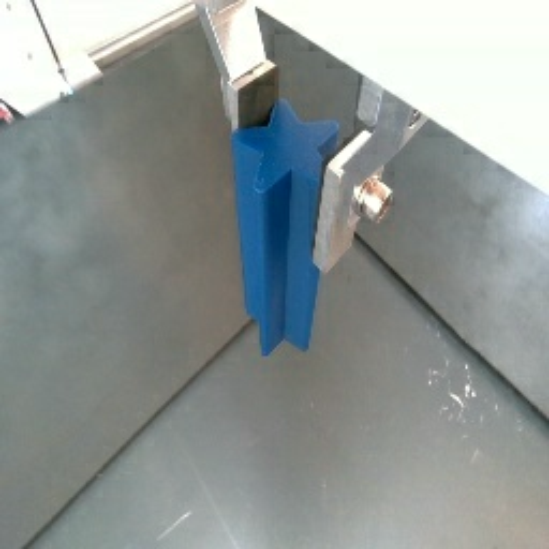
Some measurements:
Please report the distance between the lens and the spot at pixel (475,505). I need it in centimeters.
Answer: Roughly 27.1 cm
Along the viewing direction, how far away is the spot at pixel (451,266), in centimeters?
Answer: Roughly 33.2 cm
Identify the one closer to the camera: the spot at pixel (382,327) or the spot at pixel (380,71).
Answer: The spot at pixel (380,71)
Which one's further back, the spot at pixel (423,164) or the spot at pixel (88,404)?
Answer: The spot at pixel (423,164)
